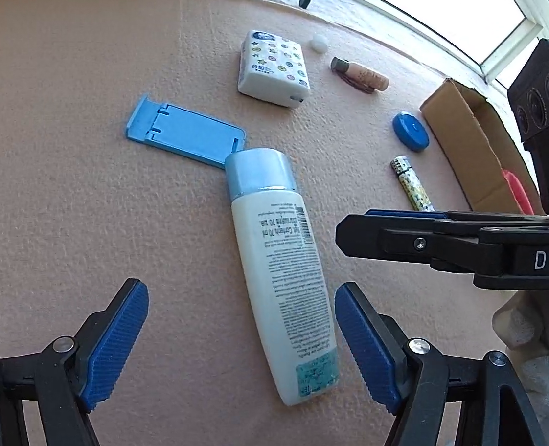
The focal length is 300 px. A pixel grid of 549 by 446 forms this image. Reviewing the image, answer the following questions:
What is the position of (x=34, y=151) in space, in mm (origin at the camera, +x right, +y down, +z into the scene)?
(-146, -42, 138)

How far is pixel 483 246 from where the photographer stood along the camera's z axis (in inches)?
3.13

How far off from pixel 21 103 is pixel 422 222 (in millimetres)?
252

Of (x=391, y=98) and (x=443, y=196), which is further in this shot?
(x=391, y=98)

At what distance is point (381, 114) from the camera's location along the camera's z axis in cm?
30.6

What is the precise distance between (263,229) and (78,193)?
107 millimetres

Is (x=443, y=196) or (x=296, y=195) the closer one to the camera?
(x=296, y=195)

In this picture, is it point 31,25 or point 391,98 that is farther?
point 391,98

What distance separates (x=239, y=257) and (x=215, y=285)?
2.2cm

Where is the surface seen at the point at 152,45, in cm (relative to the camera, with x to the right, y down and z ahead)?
(-10.3, -15.3, 21.1)

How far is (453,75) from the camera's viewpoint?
0.571 meters

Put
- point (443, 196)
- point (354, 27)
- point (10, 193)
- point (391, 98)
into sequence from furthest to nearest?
point (354, 27), point (391, 98), point (443, 196), point (10, 193)

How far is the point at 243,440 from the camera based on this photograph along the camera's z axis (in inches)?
5.12

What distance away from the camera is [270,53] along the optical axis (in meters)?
0.220

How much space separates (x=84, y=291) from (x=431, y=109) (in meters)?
0.413

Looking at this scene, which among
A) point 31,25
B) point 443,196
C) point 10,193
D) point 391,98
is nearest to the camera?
point 10,193

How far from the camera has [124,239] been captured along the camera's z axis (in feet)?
0.482

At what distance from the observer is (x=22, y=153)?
5.25 inches

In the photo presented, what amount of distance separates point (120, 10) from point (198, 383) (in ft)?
1.069

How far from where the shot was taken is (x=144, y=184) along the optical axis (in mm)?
164

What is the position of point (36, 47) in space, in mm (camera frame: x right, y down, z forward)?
(-198, -147, 161)

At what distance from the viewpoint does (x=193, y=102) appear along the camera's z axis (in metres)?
0.202

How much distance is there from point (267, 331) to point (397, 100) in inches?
13.04
